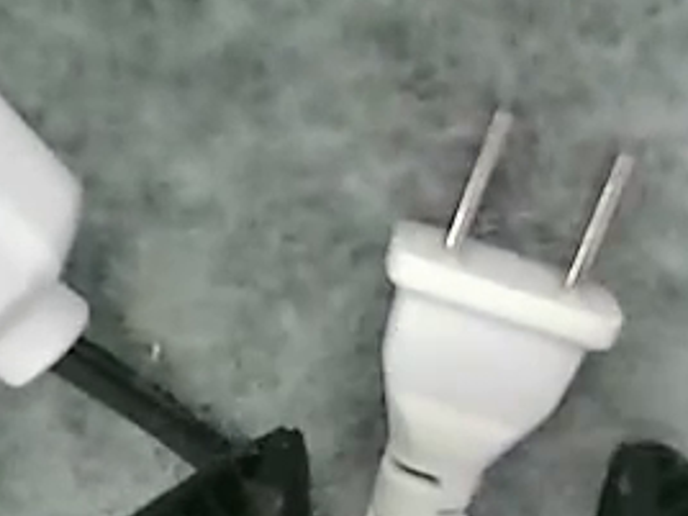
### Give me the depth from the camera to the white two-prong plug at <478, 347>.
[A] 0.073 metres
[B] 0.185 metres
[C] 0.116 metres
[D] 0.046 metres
C

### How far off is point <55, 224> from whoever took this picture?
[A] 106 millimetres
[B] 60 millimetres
A

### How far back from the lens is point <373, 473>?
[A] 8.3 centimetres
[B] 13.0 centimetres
B

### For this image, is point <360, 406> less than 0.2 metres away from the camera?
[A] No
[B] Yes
B

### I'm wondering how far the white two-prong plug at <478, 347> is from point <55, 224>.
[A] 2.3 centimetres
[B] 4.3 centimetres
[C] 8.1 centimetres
B

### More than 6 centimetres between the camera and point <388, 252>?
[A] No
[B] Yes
B

